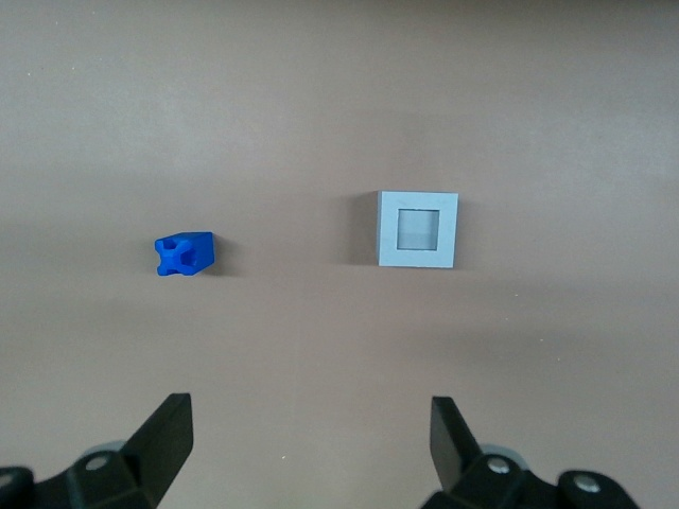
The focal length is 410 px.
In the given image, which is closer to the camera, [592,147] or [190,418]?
[190,418]

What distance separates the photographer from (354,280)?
0.58 meters

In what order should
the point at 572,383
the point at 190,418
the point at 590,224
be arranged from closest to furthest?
the point at 190,418
the point at 590,224
the point at 572,383

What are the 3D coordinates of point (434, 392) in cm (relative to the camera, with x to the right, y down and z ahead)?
(13.5, 20.7, 61.3)

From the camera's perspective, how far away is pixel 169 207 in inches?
22.33

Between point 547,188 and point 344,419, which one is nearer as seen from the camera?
point 547,188

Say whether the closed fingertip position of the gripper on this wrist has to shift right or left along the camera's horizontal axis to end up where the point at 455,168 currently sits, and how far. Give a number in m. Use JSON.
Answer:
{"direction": "right", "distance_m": 0.161}

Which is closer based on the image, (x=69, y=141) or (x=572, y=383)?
(x=69, y=141)

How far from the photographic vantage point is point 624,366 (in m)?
0.60

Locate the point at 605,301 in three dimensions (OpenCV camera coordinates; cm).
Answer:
(37.7, 6.7, 58.6)

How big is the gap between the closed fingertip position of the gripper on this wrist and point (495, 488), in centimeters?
7.8

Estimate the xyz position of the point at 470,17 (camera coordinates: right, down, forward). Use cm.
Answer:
(16.3, -30.7, 52.2)

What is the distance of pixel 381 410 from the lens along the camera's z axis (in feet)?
2.03

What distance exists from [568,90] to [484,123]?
0.12m

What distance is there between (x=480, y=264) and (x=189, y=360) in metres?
0.45

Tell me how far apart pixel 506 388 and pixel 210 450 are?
0.46 meters

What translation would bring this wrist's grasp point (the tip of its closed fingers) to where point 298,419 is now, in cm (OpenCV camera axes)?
(-6.0, 19.8, 46.7)

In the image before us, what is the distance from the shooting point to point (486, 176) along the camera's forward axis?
55.7 cm

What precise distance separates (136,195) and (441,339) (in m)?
0.48

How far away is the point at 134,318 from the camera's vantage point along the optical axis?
59.5 cm

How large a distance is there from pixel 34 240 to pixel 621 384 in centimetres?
88.4

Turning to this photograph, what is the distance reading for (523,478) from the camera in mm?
94

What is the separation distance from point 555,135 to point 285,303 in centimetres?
43.7

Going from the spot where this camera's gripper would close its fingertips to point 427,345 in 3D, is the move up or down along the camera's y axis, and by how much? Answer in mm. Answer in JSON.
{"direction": "down", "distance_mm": 79}

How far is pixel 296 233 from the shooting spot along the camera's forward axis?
1.878 ft

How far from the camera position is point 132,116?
54.6cm

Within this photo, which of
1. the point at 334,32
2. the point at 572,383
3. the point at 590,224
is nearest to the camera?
the point at 334,32
